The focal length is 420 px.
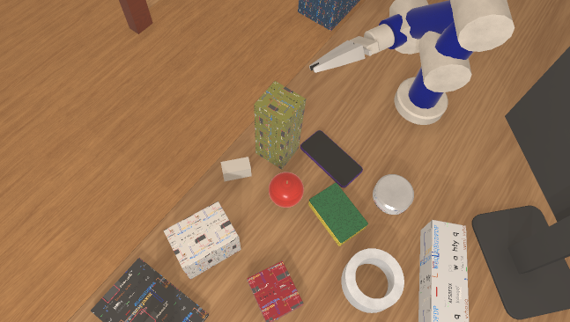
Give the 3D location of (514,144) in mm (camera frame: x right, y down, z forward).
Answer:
(564, -40, 1020)

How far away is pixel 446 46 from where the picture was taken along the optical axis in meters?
0.84

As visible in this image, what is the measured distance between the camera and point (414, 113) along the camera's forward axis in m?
1.01

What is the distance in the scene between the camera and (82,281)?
144.7cm

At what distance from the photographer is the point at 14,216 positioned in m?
1.53

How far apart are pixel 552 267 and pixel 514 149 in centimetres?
28.7

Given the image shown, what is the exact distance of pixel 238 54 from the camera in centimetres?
190.8

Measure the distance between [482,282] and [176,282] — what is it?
24.26 inches

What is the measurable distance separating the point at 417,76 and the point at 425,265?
42.4cm

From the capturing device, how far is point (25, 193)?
1.57 m

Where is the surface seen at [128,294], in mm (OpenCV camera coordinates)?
(-292, 248, 815)

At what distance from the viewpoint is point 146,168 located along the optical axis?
1.64 meters

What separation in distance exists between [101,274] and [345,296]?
0.96 m

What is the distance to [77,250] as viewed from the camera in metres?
1.49

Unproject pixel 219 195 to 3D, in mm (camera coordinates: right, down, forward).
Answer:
(-140, 74, 928)

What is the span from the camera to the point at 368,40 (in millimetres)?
978

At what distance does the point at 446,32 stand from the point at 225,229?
1.904 feet
